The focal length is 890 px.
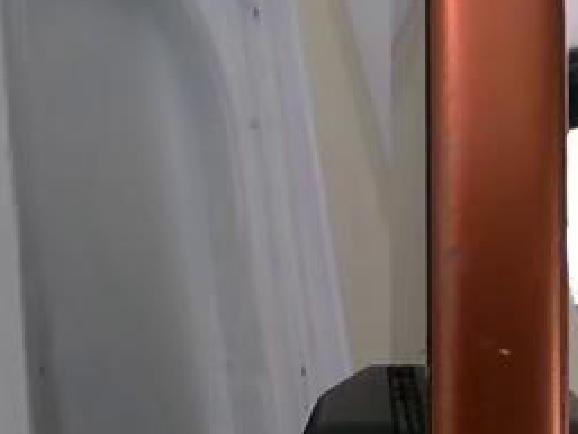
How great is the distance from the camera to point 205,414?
16.7 centimetres

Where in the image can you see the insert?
(106,338)

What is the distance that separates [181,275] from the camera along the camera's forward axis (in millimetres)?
175

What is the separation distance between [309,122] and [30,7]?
0.104 m

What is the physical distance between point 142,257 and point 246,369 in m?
0.038

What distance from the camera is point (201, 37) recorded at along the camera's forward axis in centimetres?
20.7

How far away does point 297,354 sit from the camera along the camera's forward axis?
212 millimetres

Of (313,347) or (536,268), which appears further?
(313,347)

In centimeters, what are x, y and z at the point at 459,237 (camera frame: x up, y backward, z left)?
(-0.1, -6.0, -1.2)

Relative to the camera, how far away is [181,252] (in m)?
0.178

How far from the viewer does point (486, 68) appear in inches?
2.44

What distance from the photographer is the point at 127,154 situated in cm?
16.8

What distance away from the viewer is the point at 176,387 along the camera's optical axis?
6.35 inches

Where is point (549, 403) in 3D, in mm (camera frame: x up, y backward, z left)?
(-12, -57, -17)

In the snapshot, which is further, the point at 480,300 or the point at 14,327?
the point at 14,327

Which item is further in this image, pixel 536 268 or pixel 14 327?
pixel 14 327

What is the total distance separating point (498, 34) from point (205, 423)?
0.394ft
